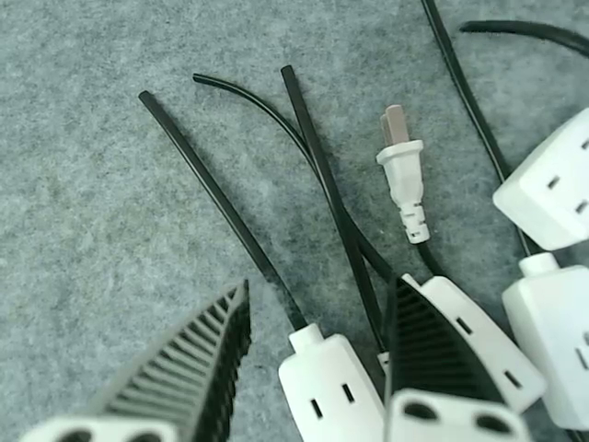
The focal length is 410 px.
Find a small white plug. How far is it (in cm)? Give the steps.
Position in the image: (399, 158)
Edge pixels: (396, 105), (405, 229)
Apparent size = √((405 − 396)² + (229 − 105)²) = 124 px
True size ≈ 5.1 cm
Depth = focal length × true size ÷ apparent size = 410 × 5.1 ÷ 124 = 16.9 cm
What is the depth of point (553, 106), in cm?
17.9
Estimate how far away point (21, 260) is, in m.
0.19
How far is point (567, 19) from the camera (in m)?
0.18
